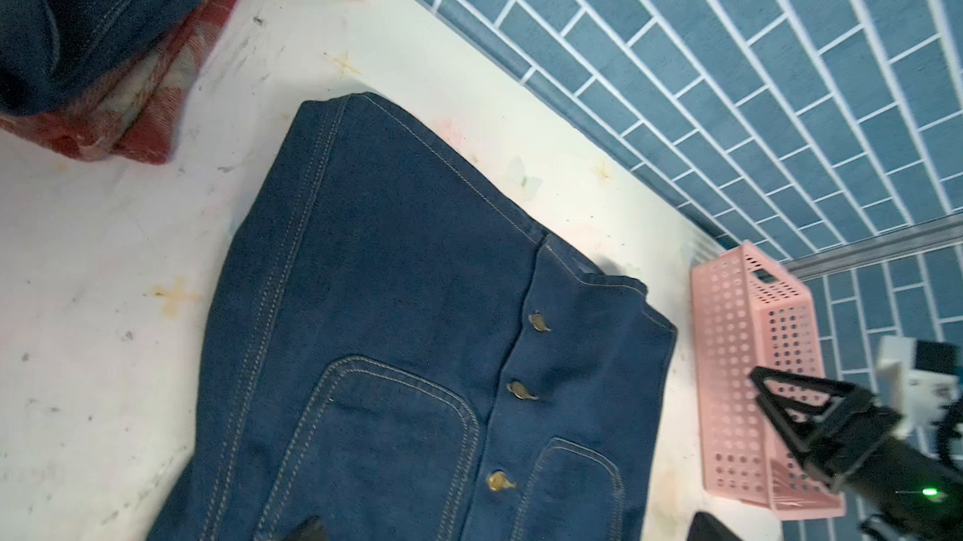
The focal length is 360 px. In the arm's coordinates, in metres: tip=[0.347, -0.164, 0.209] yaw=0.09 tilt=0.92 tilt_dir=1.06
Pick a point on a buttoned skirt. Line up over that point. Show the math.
Buttoned skirt: at (392, 312)
Where the gripper would land: (329, 461)
Gap right in the image ≈ 0.032 m
Gap up in the image ≈ 0.100 m
Image right, in the arm's axes = (cos(yaw), sin(yaw)) = (cos(0.09), sin(0.09)) = (0.996, 0.090)
Image up, in the arm's axes = (-sin(yaw), cos(yaw)) = (-0.090, 0.996)
Move = gap right × image right + gap up × image up = 0.032 × (0.996, 0.090) + 0.100 × (-0.090, 0.996) = (0.023, 0.102) m
Goal = tip + move = (0.347, -0.164) + (0.023, 0.102) = (0.370, -0.062) m
Length of the move = √(0.023² + 0.102²) = 0.105 m
Lined up before the move (within 0.02 m)? 0.105 ≥ 0.02, so no
